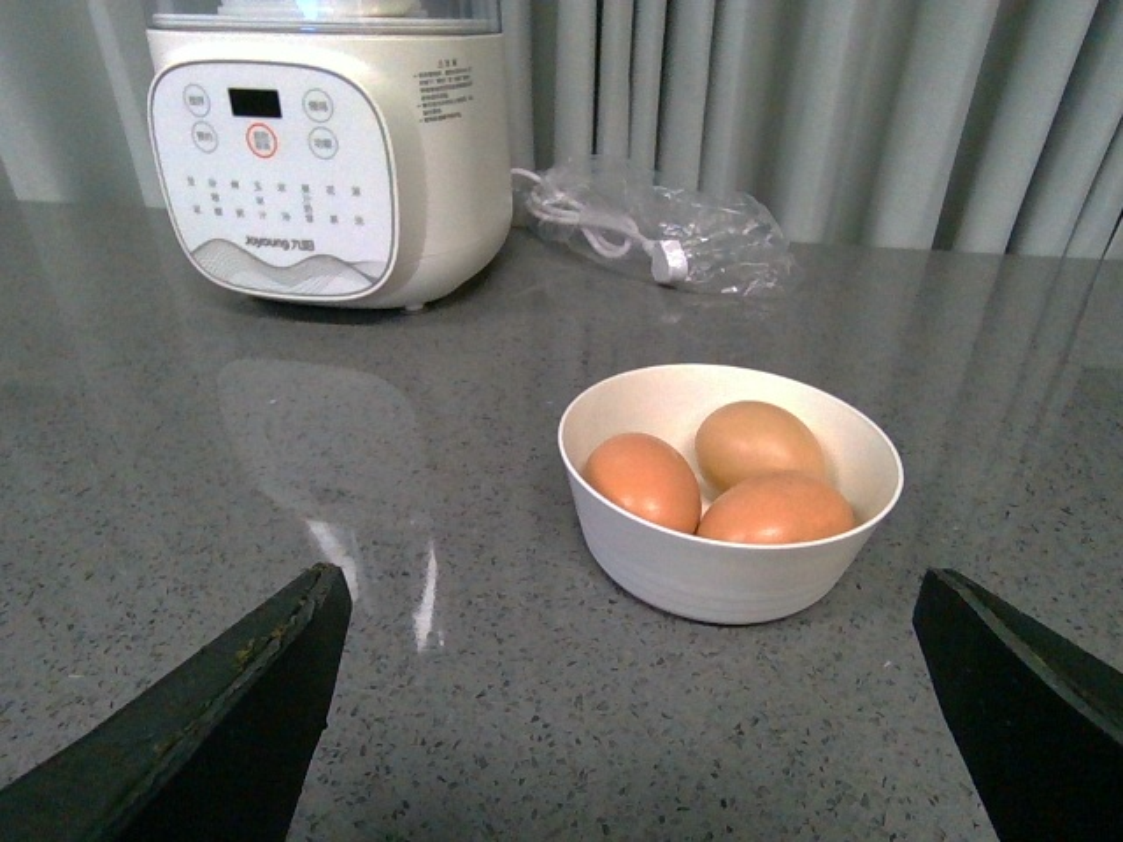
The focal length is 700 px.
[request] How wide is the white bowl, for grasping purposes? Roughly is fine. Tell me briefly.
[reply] The white bowl is roughly 105 mm across.
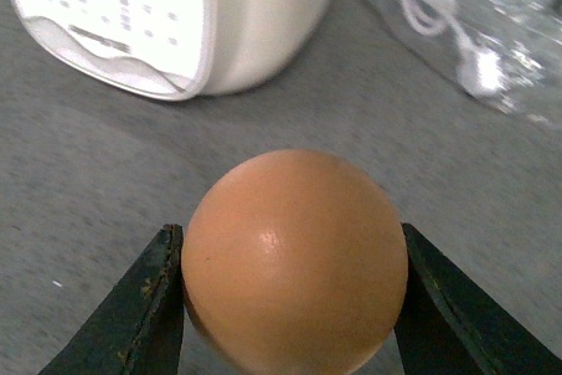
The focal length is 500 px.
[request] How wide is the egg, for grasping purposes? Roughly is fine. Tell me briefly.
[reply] The egg is roughly 39 mm across.
